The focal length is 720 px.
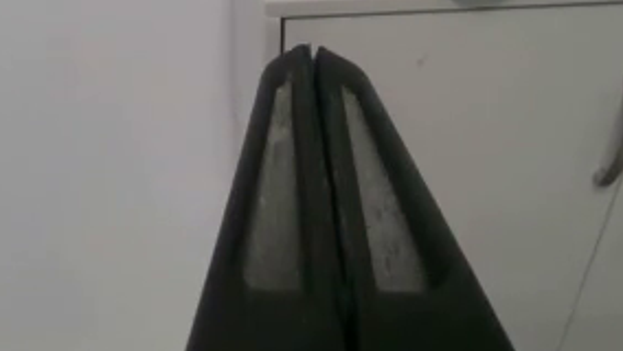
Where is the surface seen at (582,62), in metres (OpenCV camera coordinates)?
(0.149, -0.063, 0.403)

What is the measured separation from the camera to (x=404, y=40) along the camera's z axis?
0.368 meters

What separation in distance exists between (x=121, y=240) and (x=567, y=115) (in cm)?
49.0

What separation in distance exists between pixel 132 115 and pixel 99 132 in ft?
0.122

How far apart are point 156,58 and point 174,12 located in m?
0.048

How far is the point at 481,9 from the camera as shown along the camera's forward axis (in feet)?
1.204

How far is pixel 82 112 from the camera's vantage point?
2.132 feet

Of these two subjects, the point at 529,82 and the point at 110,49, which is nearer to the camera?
the point at 529,82

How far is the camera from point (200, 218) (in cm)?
75.1

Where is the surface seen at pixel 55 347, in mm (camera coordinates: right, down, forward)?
(-301, 201, 841)

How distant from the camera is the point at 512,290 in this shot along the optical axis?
1.715 ft

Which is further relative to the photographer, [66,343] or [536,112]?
[66,343]

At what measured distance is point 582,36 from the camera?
391mm

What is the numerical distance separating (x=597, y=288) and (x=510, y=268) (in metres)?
0.079

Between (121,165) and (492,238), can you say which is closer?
(492,238)

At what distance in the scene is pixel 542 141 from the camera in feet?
1.427

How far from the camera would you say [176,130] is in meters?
0.678
